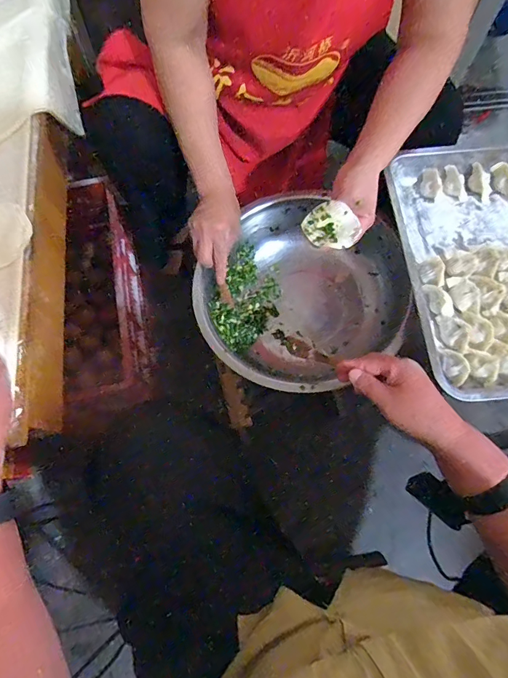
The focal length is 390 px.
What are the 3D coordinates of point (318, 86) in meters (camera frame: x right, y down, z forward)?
(0.110, -0.427, 0.666)

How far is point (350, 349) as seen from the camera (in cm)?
66.8

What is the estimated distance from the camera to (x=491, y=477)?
395 mm

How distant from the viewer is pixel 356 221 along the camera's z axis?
0.55 m

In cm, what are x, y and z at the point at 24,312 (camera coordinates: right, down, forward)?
(-25.7, -2.9, 44.1)

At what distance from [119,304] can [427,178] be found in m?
0.57

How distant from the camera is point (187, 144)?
0.60 m

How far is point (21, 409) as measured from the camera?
406mm

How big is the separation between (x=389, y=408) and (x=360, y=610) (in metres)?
0.19

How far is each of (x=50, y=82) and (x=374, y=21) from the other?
48.0 centimetres

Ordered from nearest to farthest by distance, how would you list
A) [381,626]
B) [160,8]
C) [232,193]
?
[381,626]
[160,8]
[232,193]

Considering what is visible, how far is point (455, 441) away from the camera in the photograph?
41.1cm

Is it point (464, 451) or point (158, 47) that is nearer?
point (464, 451)

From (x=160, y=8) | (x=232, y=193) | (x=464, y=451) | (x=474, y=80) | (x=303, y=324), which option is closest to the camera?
(x=464, y=451)

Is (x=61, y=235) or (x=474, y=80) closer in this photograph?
(x=61, y=235)

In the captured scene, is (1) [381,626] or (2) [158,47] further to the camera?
(2) [158,47]

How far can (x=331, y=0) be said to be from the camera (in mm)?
521

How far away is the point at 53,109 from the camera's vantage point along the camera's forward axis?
0.57 meters

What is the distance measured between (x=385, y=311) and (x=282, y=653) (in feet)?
1.61

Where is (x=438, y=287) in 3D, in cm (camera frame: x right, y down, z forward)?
(26.5, -7.4, 56.6)

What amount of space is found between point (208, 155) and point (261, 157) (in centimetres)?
19.8

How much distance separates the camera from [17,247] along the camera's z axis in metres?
0.46

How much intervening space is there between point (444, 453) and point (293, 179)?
0.60 m
